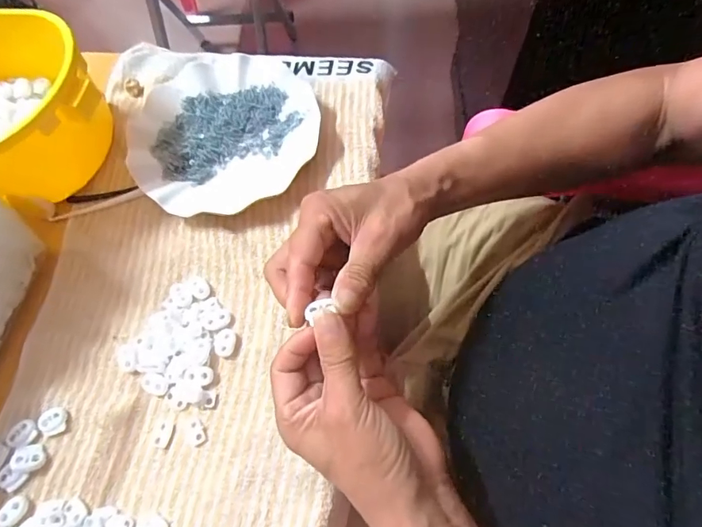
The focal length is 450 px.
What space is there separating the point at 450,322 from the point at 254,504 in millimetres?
223

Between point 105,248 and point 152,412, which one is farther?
point 105,248

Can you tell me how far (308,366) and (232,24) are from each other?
1.168m

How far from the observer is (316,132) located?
0.426 metres

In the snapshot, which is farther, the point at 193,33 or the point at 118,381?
the point at 193,33

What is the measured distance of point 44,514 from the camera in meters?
0.310

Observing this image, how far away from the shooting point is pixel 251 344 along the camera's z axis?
14.07 inches

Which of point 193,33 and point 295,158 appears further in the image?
point 193,33

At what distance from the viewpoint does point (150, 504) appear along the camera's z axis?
31.2 centimetres

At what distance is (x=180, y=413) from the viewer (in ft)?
1.102

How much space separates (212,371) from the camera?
1.134 ft

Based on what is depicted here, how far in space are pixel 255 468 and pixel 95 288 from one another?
210mm

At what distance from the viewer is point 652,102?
13.68 inches

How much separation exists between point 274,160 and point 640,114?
0.981 feet

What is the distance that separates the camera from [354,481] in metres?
0.251

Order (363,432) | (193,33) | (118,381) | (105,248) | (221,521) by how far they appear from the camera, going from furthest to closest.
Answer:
(193,33)
(105,248)
(118,381)
(221,521)
(363,432)

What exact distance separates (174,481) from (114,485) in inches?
1.79

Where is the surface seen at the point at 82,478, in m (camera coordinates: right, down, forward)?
(-0.199, 0.159, 0.320)

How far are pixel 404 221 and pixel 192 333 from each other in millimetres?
194

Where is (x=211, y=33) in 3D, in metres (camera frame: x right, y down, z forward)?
(-0.383, -0.627, 1.202)

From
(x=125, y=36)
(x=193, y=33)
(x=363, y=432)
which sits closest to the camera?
(x=363, y=432)

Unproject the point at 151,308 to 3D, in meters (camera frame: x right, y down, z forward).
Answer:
(-0.170, 0.038, 0.372)

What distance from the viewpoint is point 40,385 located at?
0.347 m
